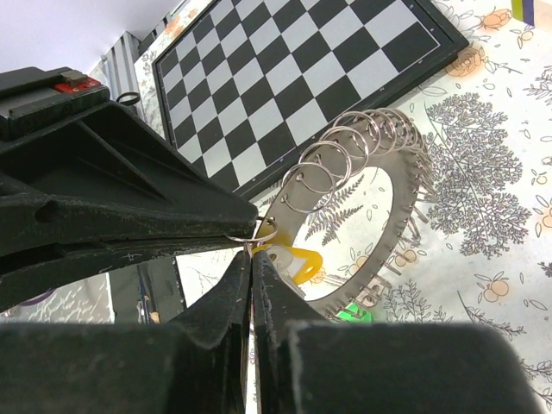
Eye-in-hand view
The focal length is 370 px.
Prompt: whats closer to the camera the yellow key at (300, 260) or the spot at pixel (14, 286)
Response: the spot at pixel (14, 286)

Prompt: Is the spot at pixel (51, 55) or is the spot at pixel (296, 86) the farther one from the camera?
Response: the spot at pixel (51, 55)

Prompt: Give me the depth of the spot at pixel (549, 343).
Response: ~23.0 cm

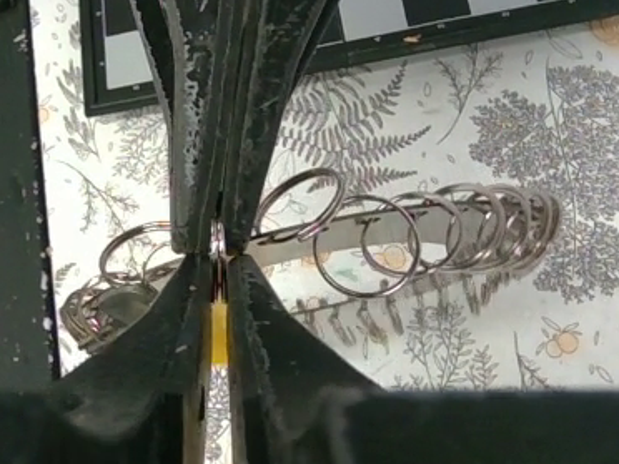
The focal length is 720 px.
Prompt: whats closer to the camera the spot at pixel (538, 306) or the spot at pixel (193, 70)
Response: the spot at pixel (193, 70)

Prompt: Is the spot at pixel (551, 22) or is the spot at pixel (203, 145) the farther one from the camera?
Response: the spot at pixel (551, 22)

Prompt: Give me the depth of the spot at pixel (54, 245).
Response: ~42.0 cm

